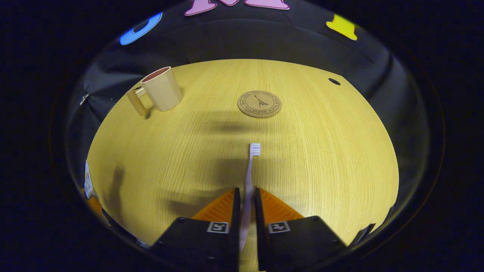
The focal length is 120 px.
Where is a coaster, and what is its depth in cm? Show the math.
Location: (258, 103)
Endpoints: (237, 104), (281, 104)
Apparent size = 281 − 237 = 44 px
True size ≈ 9.1 cm
Distance from the camera = focal length × true size ÷ apparent size = 120 × 9.1 ÷ 44 = 24.8 cm
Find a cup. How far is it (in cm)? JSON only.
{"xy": [160, 87], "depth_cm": 18.7}
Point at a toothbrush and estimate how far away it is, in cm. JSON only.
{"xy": [254, 149], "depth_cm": 18.4}
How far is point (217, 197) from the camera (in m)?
0.150
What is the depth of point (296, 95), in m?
0.261
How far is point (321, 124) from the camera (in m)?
0.210
